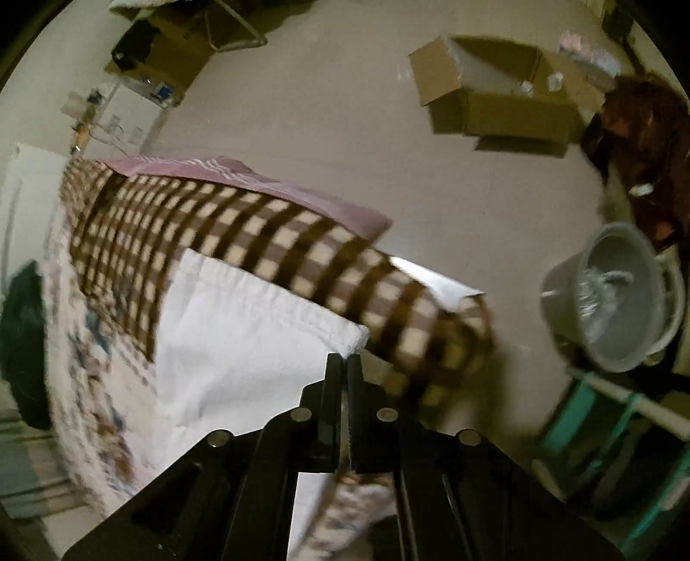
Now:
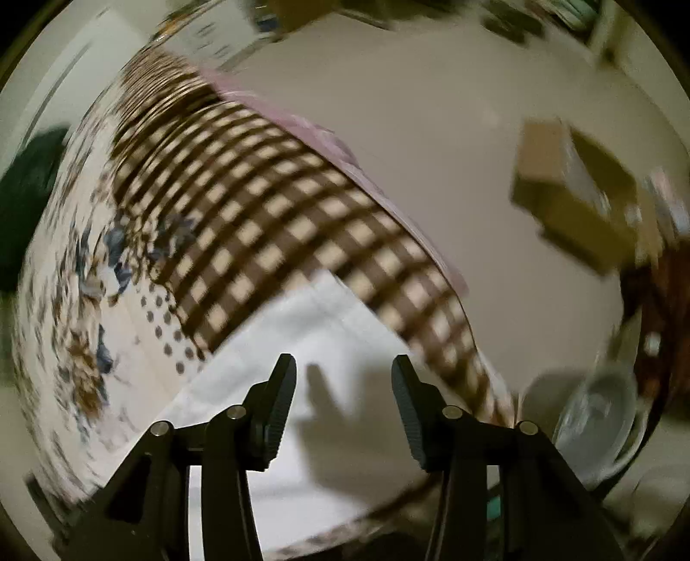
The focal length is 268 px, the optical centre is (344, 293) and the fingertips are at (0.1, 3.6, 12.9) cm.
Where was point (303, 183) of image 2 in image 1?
[203, 210]
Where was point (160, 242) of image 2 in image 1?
[117, 303]
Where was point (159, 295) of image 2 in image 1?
[127, 342]
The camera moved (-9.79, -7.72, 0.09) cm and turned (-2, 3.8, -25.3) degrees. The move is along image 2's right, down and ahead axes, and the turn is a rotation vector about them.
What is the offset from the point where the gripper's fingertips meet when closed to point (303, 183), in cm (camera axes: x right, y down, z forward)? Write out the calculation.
Match in image 1: (203, 210)
Lens distortion: too large to triangulate
Estimated depth ≈ 24.3 cm
Right of the camera ≈ -4.0 cm
Down from the camera ≈ -10.7 cm
From the fingertips = (right, down, depth) − fingertips = (-4.0, -10.7, 24.3) − (0.1, 3.6, 12.9) = (-4.1, -14.3, 11.4) cm
Would the fingertips close on that exact spot? no
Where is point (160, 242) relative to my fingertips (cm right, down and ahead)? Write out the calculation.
Match in image 1: (117, 303)
Lens distortion: too large to triangulate
Estimated depth ≈ 25.0 cm
Right of the camera ≈ -21.0 cm
Down from the camera ≈ -5.9 cm
From the fingertips = (right, down, depth) − fingertips = (-21.0, -5.9, 25.0) − (0.1, 3.6, 12.9) = (-21.1, -9.5, 12.1) cm
Would the fingertips close on that exact spot? no
